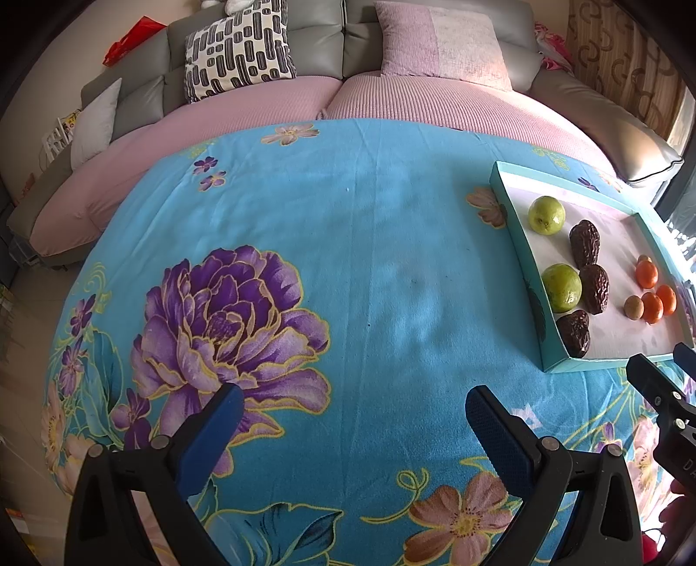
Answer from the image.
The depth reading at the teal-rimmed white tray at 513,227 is 0.207 metres.
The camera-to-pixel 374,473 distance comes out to 0.133 metres.
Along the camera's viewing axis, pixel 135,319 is 0.188 metres out.
